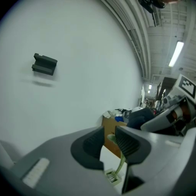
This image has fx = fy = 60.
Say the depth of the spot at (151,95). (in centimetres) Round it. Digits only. 319
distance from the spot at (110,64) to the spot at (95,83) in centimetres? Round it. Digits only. 42
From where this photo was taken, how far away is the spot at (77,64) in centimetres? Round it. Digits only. 51
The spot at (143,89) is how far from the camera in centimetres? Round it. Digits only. 336
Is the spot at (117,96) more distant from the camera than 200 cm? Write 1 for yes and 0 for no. 0
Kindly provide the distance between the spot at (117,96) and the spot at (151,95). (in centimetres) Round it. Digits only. 414
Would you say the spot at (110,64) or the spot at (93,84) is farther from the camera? spot at (110,64)
